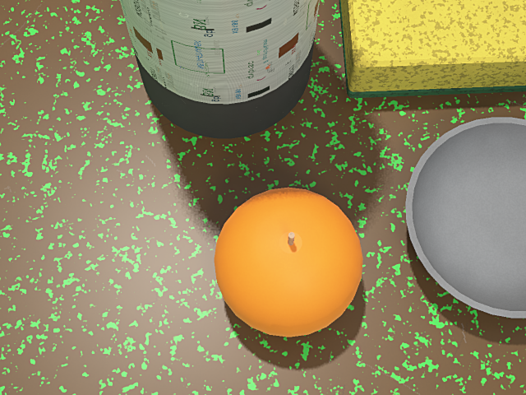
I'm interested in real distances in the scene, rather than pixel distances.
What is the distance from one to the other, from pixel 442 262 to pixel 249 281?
10.1cm

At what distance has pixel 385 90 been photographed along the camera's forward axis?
17.11 inches

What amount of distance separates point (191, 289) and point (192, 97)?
3.51 inches

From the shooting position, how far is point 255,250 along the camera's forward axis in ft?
1.161

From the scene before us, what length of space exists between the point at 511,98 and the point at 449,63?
0.169ft

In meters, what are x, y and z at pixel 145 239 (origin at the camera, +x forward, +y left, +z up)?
(0.415, 0.056, -0.020)

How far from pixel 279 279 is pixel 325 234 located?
27 mm

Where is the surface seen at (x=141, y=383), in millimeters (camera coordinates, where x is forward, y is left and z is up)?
(392, 55, -84)

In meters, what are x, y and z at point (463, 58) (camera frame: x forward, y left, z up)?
(0.408, -0.094, 0.065)

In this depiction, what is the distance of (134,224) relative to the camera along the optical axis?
41.7cm

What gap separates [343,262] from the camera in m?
0.357

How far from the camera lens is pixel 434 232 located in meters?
0.409

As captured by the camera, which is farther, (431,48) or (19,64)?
(19,64)

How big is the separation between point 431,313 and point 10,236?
202 millimetres

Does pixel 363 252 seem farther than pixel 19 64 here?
No

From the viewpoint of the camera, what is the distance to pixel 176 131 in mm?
433

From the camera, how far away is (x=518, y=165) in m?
0.420

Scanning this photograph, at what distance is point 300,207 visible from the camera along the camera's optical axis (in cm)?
36.1

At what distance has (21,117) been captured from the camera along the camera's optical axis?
17.14 inches

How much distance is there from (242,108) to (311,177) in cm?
5.2
